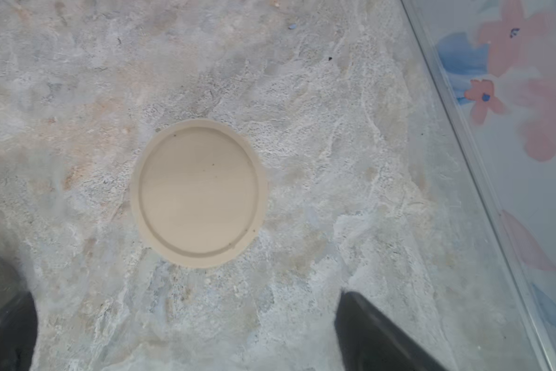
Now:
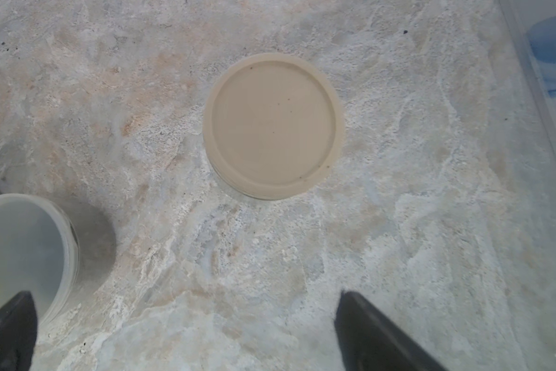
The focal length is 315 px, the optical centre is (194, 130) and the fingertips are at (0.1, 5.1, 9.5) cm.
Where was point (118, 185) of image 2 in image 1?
[64, 242]
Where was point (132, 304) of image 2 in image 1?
[88, 366]
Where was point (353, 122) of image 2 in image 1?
[290, 150]
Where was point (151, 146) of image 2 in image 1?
[95, 196]
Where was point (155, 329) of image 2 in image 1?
out of view
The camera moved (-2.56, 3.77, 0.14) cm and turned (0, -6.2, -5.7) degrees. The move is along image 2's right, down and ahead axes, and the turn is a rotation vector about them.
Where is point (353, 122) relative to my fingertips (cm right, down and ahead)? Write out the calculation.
Match in image 1: (290, 150)
Lens distortion: small
Without the rotation = (290, 150) rotated by (0, 6.2, 5.7) degrees = (326, 162)
Disparity in y = 162 - 122 = 40 px
Pixels from centre = 162 - 130 = 32 px
Depth = (focal length * move down - pixels from centre * move ahead) / disparity = (315 * 3.77 - 32 * 0.14) / 40 = (1187.55 - 4.48) / 40 = 1183.07 / 40 = 29.6 cm
Right of the camera ~ 15.1 cm
Down from the camera ~ -0.7 cm
Offset = (right, down, depth) - fingertips = (15.1, -0.7, 29.6) - (0.1, 5.1, 9.5) = (15.0, -5.8, 20.1) cm
Between the fingers? no
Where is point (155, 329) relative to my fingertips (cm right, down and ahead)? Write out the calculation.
Match in image 1: out of view, so can't triangulate
Estimated depth ~ 27.7 cm
Right of the camera ~ -3.4 cm
Down from the camera ~ 16.3 cm
Offset = (right, down, depth) - fingertips = (-3.4, 16.3, 27.7) - (0.1, 5.1, 9.5) = (-3.5, 11.2, 18.2) cm
Between the fingers? no
